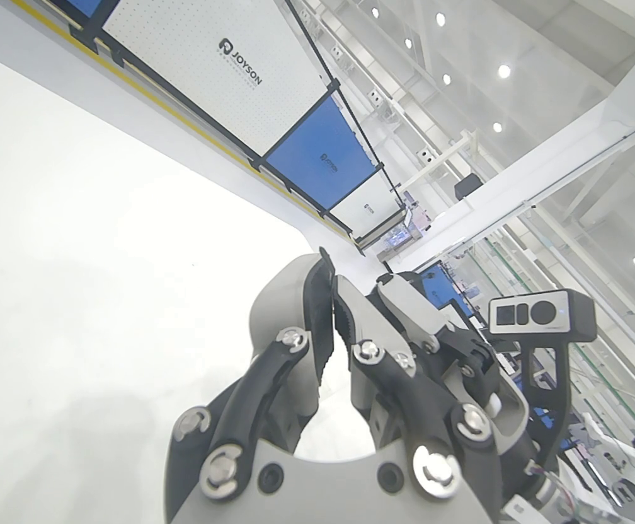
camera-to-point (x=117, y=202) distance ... 325 millimetres
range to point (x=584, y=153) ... 2455 millimetres
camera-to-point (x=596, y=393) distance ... 4172 millimetres
